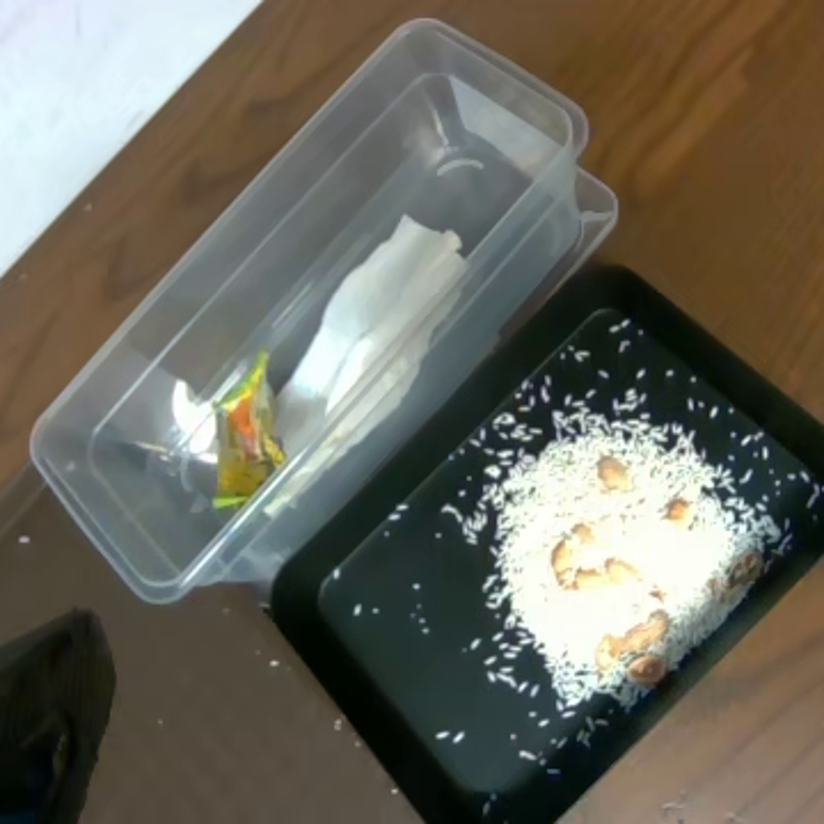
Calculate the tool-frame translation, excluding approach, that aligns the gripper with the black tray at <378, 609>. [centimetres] Left by 5.2 cm; down by 20.9 cm.
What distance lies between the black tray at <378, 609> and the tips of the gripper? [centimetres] 34.2 cm.
